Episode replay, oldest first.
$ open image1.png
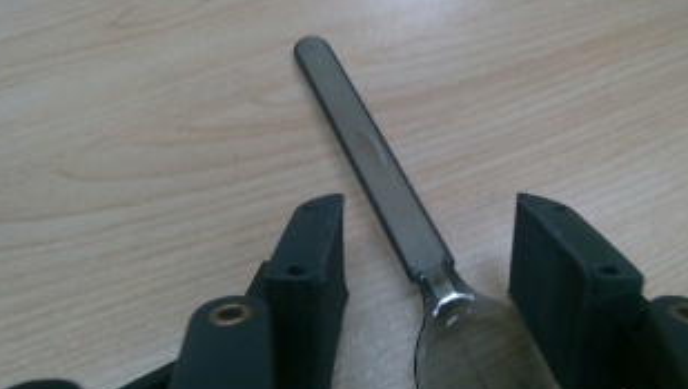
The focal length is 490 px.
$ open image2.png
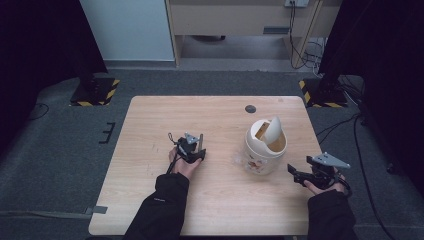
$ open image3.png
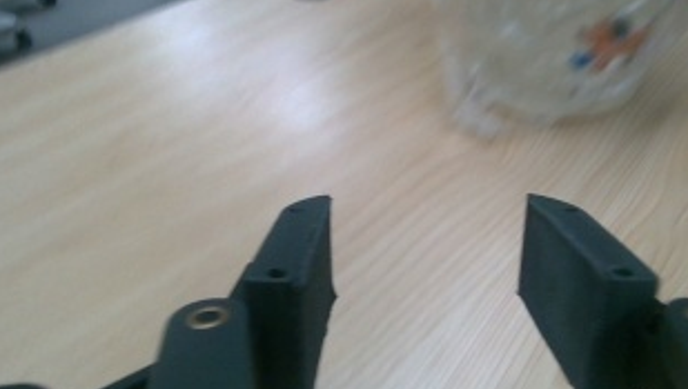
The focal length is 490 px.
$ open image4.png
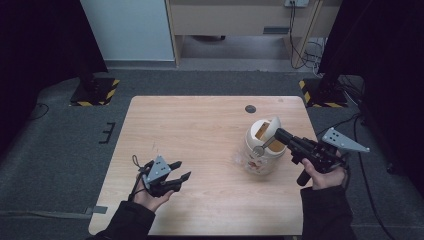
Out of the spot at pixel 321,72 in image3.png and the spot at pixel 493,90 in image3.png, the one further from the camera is the spot at pixel 321,72 in image3.png.
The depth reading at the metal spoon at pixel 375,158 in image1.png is 0.124 metres.
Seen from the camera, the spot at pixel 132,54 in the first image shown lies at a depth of 0.152 metres.
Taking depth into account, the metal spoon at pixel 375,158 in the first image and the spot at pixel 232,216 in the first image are 0.039 metres apart.
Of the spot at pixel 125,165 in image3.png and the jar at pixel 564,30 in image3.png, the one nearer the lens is the jar at pixel 564,30 in image3.png.
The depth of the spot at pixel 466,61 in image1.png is 0.148 metres.
